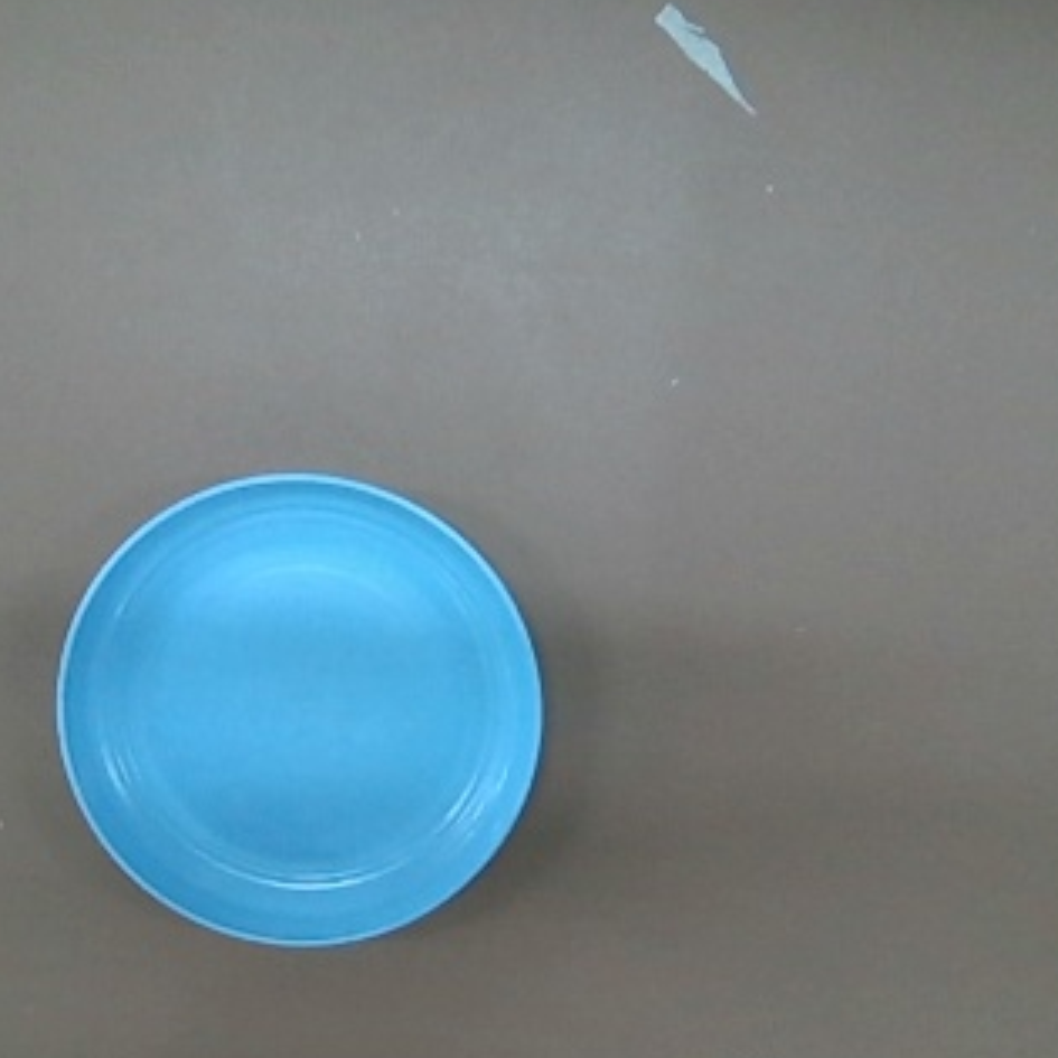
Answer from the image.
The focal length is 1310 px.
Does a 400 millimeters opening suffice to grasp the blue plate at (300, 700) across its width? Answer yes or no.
yes

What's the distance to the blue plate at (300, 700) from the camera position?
549 millimeters

